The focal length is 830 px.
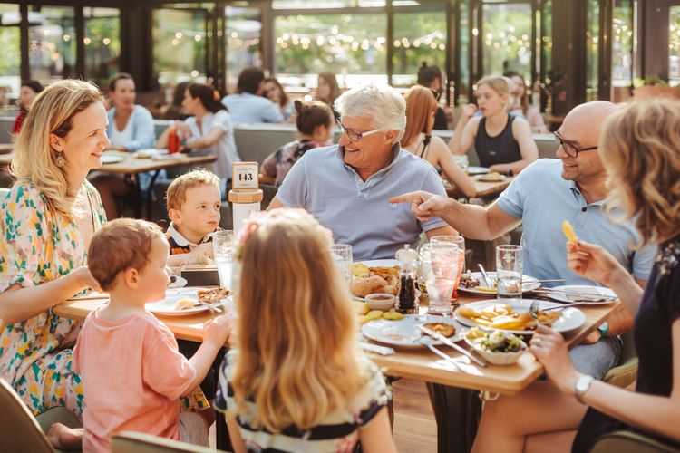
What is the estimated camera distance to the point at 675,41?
35.2ft

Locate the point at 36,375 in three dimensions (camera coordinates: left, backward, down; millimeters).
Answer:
(831, -2275, 409)

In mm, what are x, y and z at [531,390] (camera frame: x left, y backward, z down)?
(-488, -2111, 416)

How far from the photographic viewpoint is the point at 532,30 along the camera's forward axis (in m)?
12.2

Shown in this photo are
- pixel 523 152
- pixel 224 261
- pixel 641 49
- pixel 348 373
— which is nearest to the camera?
pixel 348 373

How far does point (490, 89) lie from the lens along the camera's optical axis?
577 centimetres

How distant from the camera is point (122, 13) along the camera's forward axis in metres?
14.3

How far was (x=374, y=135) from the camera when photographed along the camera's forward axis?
2.90 metres

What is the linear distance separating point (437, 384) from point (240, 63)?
13.5 m

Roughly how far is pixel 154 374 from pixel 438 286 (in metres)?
0.73

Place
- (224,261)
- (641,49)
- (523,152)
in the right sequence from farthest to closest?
1. (641,49)
2. (523,152)
3. (224,261)

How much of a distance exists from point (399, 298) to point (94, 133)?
3.47 feet

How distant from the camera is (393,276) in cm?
229

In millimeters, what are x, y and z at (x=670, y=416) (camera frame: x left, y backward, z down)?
(-621, -1560, 357)

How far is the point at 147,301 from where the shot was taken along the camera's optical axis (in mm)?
1982

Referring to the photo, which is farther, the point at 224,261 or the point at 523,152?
the point at 523,152

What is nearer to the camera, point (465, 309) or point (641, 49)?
point (465, 309)

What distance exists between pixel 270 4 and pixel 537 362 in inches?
562

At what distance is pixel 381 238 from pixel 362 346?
3.56 ft

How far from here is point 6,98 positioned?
13.3m

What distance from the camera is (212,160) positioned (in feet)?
21.4

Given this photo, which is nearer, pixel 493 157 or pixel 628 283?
pixel 628 283

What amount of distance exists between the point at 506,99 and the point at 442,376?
4381mm
